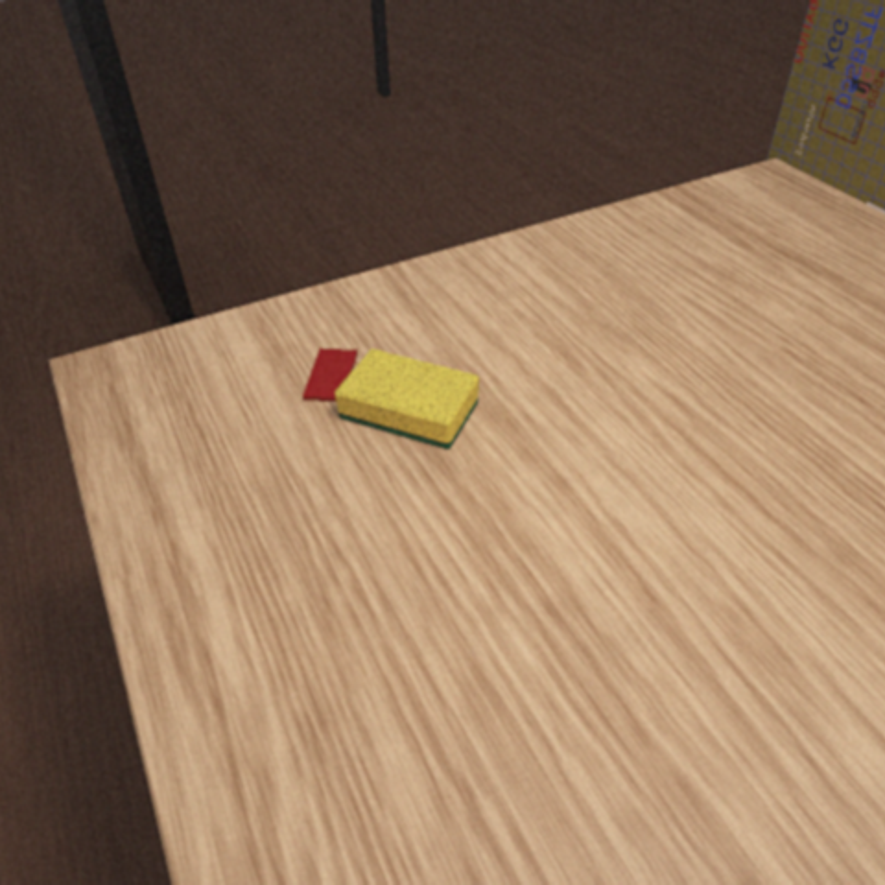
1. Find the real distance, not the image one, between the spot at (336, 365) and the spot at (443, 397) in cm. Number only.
11.2
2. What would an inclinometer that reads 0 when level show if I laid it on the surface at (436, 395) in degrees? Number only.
0
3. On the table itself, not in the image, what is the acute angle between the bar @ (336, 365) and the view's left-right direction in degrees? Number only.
84
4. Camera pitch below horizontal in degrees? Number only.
44
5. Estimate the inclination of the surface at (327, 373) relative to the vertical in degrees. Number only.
90
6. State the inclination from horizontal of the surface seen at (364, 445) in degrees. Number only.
0
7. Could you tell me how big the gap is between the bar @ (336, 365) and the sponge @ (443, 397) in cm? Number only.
0.5
